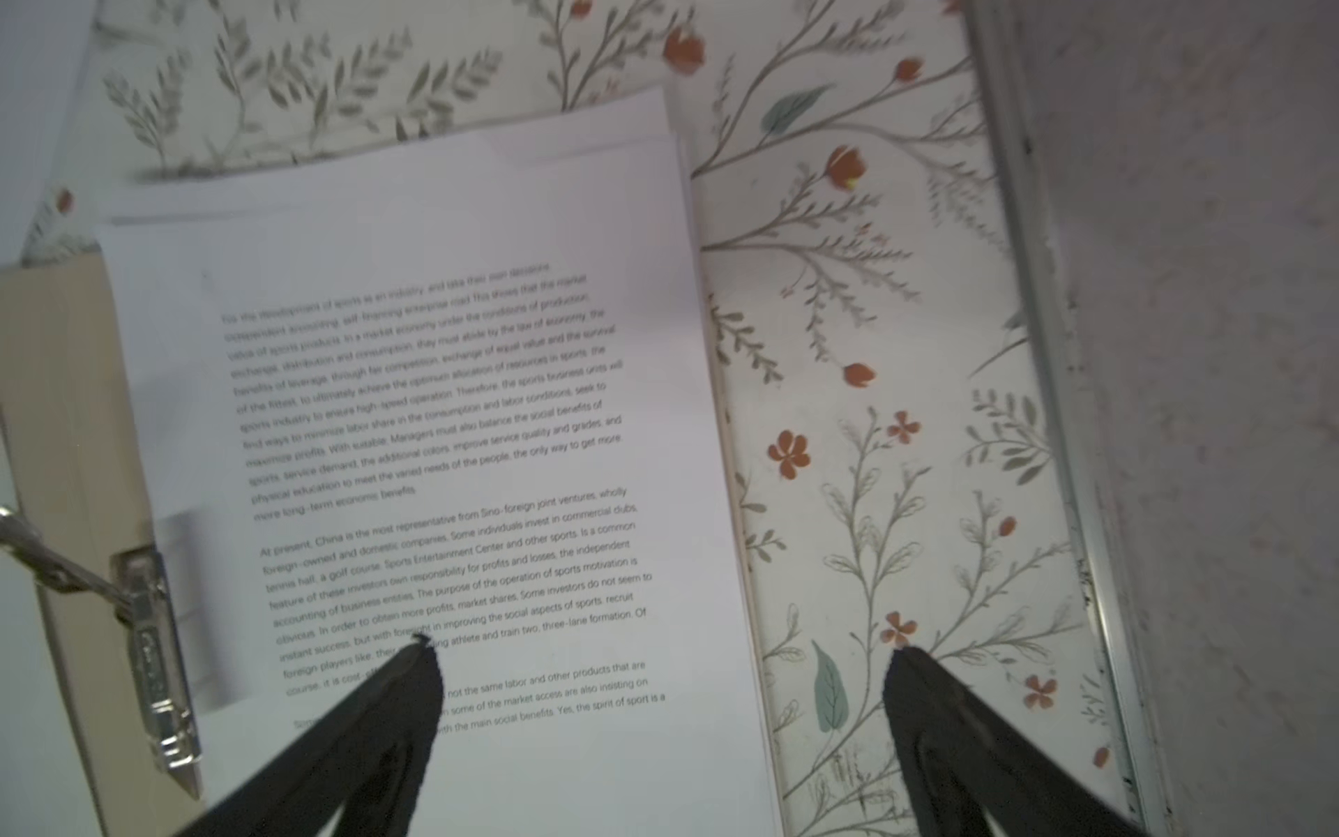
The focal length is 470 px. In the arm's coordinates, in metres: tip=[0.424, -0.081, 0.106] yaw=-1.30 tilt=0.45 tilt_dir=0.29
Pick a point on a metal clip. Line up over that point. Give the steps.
Metal clip: at (137, 588)
Where the gripper would land: (662, 539)
Error right in the picture ≈ -0.186 m
Error up in the picture ≈ -0.011 m
Picture right, in the arm's axes = (cos(yaw), sin(yaw)) = (cos(-1.30), sin(-1.30)) = (0.267, -0.964)
Picture up, in the arm's axes = (-sin(yaw), cos(yaw)) = (0.964, 0.267)
Move = error right × picture right + error up × picture up = -0.186 × (0.267, -0.964) + (-0.011) × (0.964, 0.267) = (-0.060, 0.176) m
New position = tip + move = (0.424, -0.081) + (-0.060, 0.176) = (0.364, 0.095) m
Length of the move = √((-0.060)² + 0.176²) = 0.186 m
Lined up before moving (within 0.02 m)? 0.186 ≥ 0.02, so no
